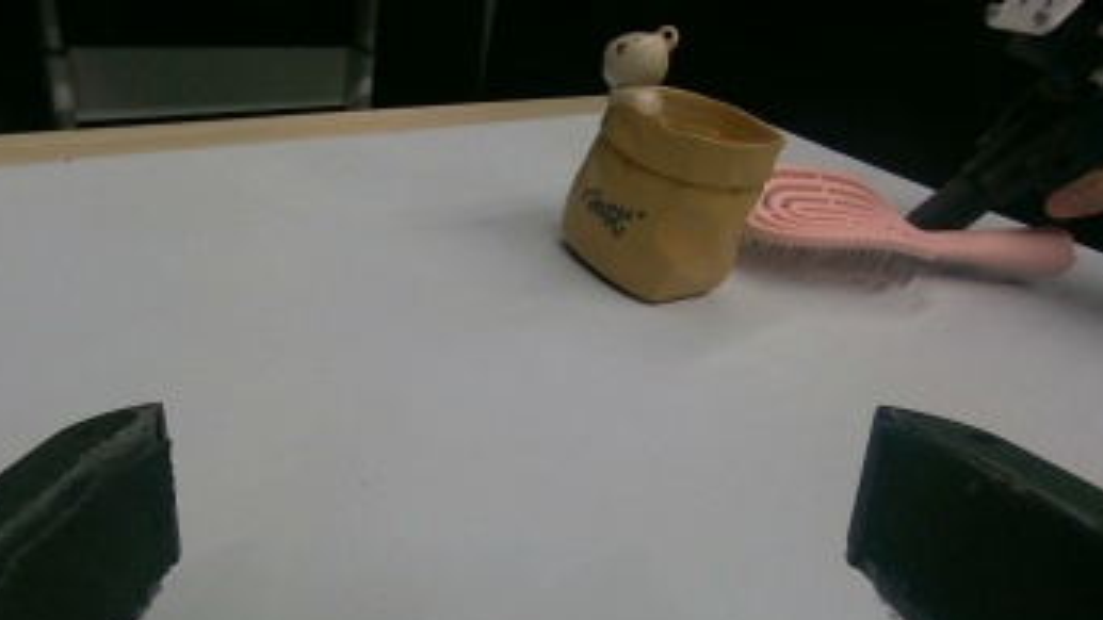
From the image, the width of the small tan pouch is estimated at 0.076 metres.
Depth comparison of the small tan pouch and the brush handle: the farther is the brush handle.
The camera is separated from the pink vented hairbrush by 0.367 metres.
